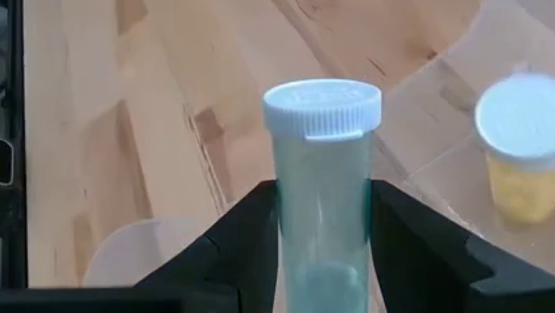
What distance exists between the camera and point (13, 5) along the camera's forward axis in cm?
46.2

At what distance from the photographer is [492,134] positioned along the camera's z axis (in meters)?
0.116

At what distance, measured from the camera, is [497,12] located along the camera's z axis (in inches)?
7.97

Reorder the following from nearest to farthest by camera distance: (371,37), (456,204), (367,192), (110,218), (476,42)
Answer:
(367,192)
(456,204)
(476,42)
(371,37)
(110,218)

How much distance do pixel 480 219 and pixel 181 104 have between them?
0.612ft

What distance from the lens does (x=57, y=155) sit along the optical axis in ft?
1.019

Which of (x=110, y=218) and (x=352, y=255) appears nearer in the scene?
(x=352, y=255)

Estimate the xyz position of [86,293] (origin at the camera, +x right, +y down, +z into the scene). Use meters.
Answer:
(-0.016, 0.011, 0.037)

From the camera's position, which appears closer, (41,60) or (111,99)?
(111,99)

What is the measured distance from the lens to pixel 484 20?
0.670ft

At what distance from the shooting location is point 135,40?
0.329m

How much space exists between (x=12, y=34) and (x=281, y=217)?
1.456ft

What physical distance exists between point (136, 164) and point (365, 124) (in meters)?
0.210

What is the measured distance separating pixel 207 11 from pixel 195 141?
0.107 metres

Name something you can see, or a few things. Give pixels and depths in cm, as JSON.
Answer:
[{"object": "yellow-filled white-capped bottle", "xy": [529, 156], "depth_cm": 10.9}]

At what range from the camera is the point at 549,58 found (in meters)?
0.183

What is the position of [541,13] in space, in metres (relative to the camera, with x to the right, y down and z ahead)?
(0.125, -0.067, 0.193)

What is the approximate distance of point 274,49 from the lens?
0.258 m
